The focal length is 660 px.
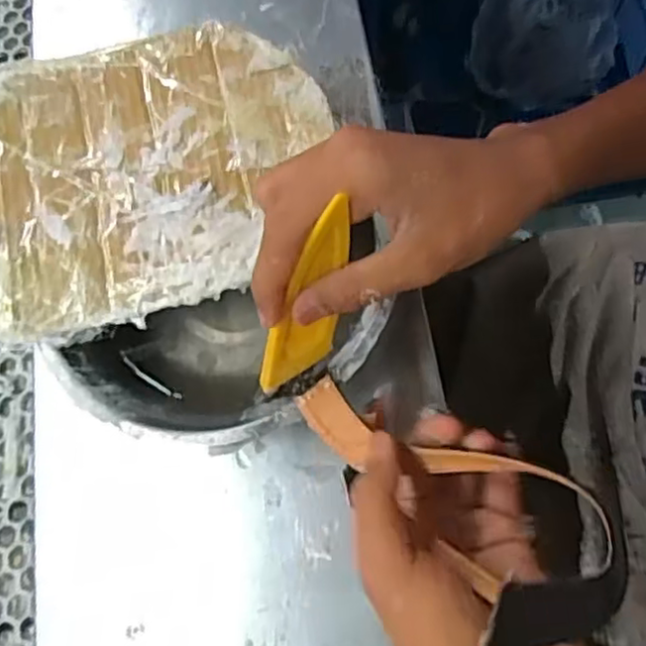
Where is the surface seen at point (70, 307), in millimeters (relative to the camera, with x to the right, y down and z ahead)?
(-133, -12, 383)

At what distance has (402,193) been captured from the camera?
0.877 ft

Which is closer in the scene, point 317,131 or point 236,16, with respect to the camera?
point 317,131

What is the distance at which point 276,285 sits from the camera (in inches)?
11.15

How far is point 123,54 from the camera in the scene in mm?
403

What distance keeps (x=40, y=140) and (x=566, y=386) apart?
1.308 ft

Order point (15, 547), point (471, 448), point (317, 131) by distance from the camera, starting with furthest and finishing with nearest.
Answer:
point (15, 547) > point (317, 131) > point (471, 448)

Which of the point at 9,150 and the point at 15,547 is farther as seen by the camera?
the point at 15,547

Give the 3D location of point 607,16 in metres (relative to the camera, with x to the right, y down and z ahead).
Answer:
(0.551, -0.591, 1.144)

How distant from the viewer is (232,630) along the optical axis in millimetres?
403

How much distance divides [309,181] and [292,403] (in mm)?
125

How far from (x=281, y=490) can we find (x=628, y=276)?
0.28 meters

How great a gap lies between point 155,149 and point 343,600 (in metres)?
0.27

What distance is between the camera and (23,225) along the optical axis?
0.39 metres

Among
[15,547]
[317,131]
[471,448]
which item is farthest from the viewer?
[15,547]

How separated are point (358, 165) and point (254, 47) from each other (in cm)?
17.0

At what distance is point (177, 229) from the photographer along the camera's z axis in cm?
38.3

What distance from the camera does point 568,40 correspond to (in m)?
1.23

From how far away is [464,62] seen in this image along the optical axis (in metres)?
1.30

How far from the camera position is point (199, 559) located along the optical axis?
16.39 inches

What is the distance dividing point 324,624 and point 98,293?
0.702 feet

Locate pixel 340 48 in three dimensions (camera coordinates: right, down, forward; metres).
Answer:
(0.013, -0.201, 0.459)

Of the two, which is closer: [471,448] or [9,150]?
[471,448]
